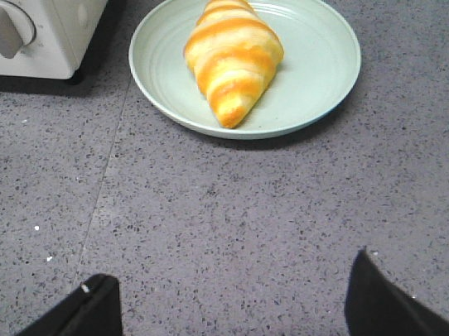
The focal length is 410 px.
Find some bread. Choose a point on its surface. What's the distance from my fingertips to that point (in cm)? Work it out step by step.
Where the fingertips would meet: at (233, 300), depth ≈ 11.7 cm
Bread: at (234, 53), depth ≈ 32.2 cm
Ahead = object depth − fingertip depth = 32.2 − 11.7 = 20.5 cm
Right of the fingertips ≈ 0.6 cm
Down from the fingertips ≈ -13.9 cm
Distance = √(ahead² + right² + down²) = √(20.5² + 0.6² + (-13.9)²) = 24.8 cm
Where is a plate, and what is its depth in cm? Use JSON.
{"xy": [318, 70], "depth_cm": 36.4}
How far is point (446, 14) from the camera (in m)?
0.42
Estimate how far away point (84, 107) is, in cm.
35.3
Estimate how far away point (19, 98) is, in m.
0.36
